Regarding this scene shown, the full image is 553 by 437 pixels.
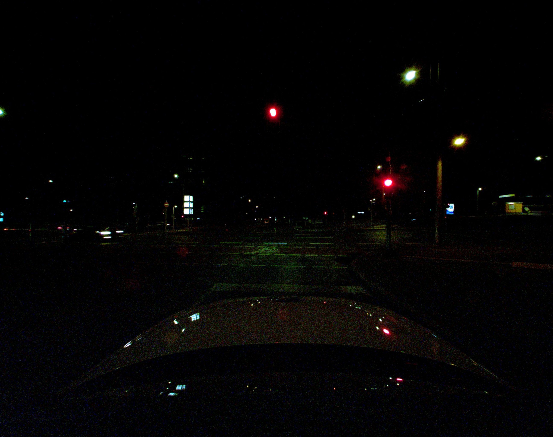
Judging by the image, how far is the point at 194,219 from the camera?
5498 cm

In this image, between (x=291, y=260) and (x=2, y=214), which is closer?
(x=291, y=260)

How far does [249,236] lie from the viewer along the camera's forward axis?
1845 centimetres

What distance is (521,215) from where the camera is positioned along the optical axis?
97.8 feet

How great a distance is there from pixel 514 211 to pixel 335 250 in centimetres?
3974

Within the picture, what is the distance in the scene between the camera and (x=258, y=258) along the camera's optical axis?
8.15 meters

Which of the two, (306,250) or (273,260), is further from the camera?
(306,250)

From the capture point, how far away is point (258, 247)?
37.3 ft

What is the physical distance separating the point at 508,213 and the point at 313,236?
35.4 m

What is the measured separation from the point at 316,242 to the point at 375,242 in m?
3.77

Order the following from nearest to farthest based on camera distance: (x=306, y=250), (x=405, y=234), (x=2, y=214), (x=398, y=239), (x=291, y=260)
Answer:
(x=291, y=260) → (x=306, y=250) → (x=398, y=239) → (x=405, y=234) → (x=2, y=214)

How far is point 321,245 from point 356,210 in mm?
53844

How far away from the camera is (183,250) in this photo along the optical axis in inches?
411

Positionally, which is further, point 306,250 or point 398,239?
point 398,239

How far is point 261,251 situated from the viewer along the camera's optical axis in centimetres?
1000

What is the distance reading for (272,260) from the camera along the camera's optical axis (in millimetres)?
7771

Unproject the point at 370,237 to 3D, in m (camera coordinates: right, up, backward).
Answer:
(7.15, -1.58, -16.49)

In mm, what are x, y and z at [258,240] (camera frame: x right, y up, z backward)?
(-1546, -1667, -14824)

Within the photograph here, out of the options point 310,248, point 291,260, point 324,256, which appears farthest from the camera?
point 310,248

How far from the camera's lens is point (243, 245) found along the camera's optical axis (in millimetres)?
12199

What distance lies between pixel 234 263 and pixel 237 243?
19.7ft

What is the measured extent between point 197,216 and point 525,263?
62.5 meters

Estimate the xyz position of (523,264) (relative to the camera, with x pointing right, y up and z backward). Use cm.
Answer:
(694, -133, -591)
